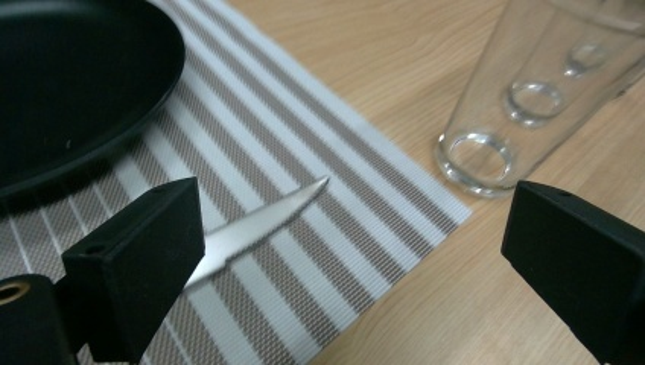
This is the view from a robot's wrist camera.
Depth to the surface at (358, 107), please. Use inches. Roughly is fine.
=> Roughly 9 in
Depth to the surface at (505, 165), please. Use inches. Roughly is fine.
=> Roughly 7 in
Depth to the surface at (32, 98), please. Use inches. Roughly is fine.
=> Roughly 8 in
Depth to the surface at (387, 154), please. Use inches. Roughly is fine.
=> Roughly 8 in
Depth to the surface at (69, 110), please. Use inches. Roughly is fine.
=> Roughly 8 in
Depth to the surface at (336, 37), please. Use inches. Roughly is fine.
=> Roughly 12 in
